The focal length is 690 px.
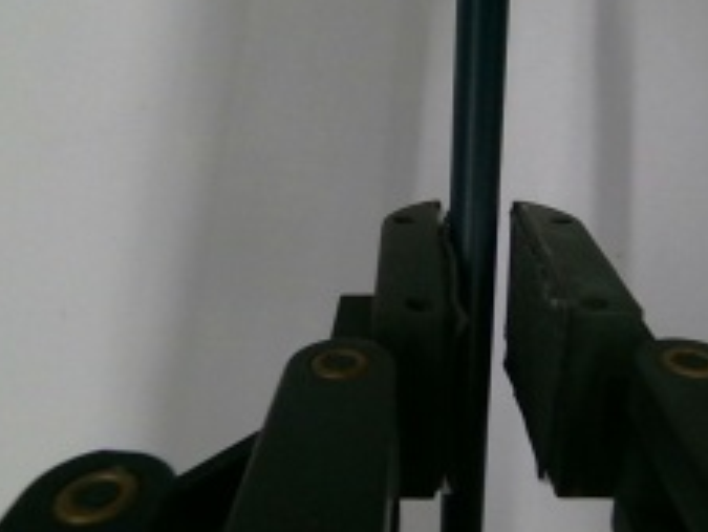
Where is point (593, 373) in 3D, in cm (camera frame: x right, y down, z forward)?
(2.8, 1.3, 7.7)

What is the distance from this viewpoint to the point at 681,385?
0.07m

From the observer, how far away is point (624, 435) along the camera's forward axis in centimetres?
7.9

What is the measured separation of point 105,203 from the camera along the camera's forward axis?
0.18m

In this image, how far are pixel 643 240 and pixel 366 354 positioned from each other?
0.317 ft

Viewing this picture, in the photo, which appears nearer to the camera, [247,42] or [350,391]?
[350,391]

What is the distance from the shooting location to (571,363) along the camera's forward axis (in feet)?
0.25

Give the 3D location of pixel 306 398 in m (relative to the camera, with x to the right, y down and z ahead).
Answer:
(-0.005, 0.013, 0.070)

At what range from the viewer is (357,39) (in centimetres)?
17.2

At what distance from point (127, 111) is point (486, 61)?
117 mm

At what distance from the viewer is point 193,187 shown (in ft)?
0.56

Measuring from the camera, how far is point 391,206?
161 millimetres

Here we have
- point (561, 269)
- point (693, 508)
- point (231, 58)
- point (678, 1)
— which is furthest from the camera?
point (231, 58)

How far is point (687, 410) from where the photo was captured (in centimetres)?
6.4

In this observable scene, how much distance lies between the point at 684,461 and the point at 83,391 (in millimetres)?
142

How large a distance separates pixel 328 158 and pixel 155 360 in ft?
0.20

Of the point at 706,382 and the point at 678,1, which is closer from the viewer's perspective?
the point at 706,382

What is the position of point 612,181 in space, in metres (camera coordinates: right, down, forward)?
(0.059, -0.020, 0.151)

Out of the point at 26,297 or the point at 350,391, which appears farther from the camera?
the point at 26,297

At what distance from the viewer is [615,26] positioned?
15.9 cm

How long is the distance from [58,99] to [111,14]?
0.087ft

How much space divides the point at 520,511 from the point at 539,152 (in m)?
0.08

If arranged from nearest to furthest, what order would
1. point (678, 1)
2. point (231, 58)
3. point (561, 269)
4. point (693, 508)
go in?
1. point (693, 508)
2. point (561, 269)
3. point (678, 1)
4. point (231, 58)
